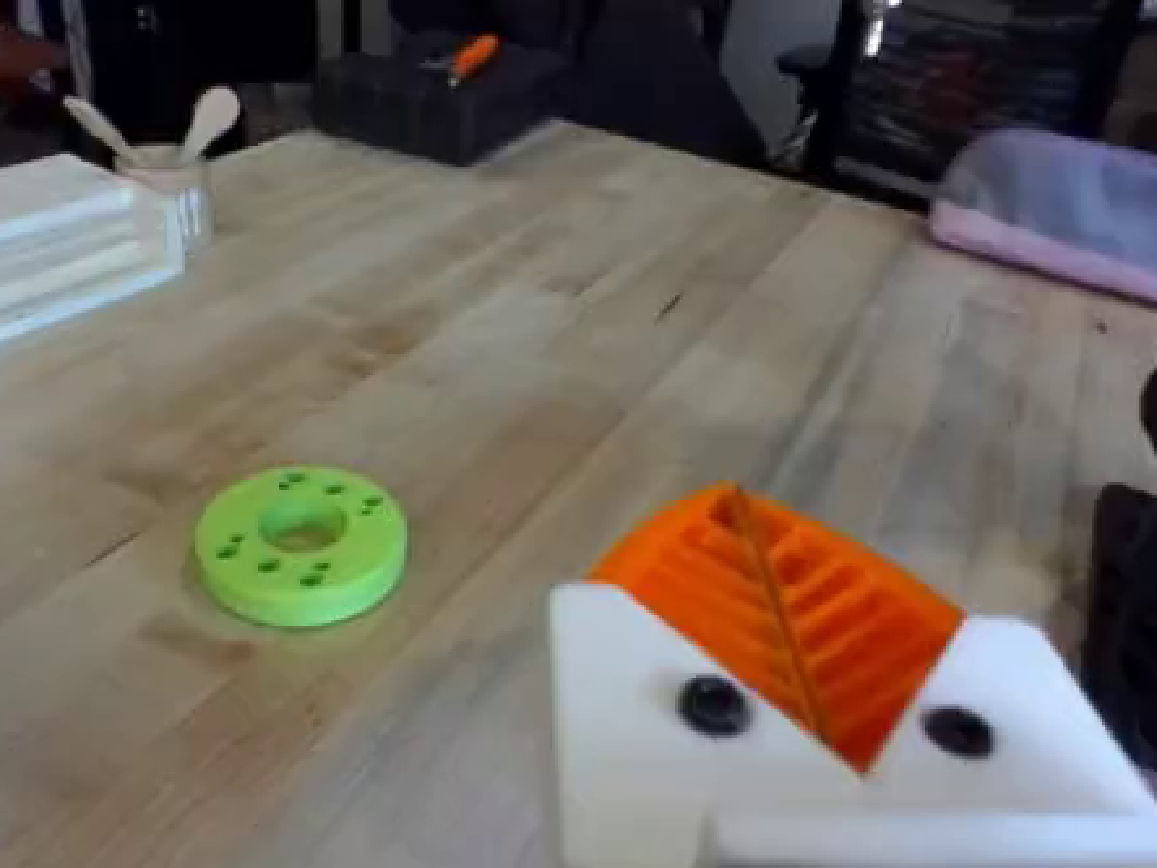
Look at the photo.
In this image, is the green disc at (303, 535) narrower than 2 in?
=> Nope
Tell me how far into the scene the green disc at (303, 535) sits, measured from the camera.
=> Looks like 42.1 cm.
